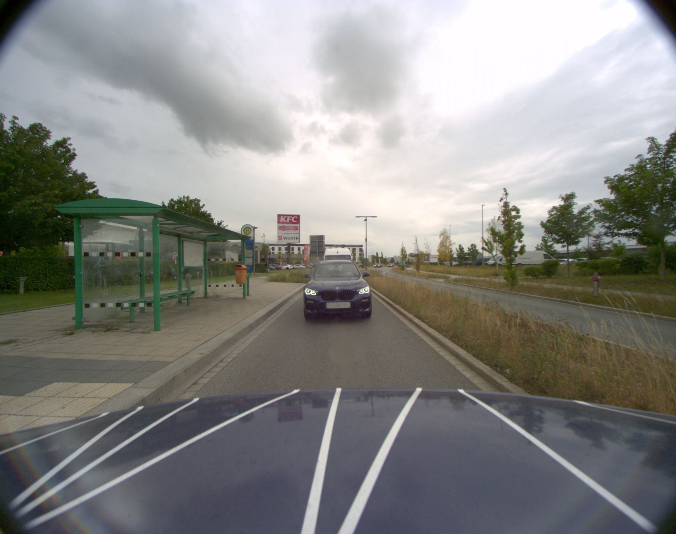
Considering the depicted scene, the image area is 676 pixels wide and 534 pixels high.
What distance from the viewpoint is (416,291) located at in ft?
34.5

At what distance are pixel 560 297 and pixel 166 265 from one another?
21634mm

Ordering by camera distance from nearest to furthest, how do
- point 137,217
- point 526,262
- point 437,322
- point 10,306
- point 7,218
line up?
1. point 137,217
2. point 437,322
3. point 10,306
4. point 7,218
5. point 526,262

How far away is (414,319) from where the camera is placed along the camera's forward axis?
20.3 feet

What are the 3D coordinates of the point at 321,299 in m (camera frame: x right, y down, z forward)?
(-0.44, 0.74, 5.96)

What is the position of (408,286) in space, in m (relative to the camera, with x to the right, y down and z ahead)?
(3.57, 0.90, 12.33)

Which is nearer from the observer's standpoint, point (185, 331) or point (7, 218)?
point (185, 331)

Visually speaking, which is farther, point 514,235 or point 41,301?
point 514,235

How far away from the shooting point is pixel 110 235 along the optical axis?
16.8ft

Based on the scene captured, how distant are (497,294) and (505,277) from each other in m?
2.41

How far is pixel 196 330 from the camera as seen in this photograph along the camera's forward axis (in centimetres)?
534

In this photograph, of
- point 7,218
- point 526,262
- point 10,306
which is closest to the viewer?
point 10,306

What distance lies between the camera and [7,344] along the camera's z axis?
419 cm

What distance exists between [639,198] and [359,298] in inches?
787

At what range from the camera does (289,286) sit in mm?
15401

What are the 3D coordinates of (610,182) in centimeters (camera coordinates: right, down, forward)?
(1659, -530, 1450)

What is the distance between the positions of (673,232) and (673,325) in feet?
37.5

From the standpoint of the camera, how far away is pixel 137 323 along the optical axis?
5.78 m

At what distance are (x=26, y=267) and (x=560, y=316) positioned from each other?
1852 cm

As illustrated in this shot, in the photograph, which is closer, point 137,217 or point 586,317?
point 137,217

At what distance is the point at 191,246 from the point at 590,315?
44.6 feet

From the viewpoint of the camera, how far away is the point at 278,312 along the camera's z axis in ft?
26.7

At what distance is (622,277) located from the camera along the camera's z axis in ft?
51.8
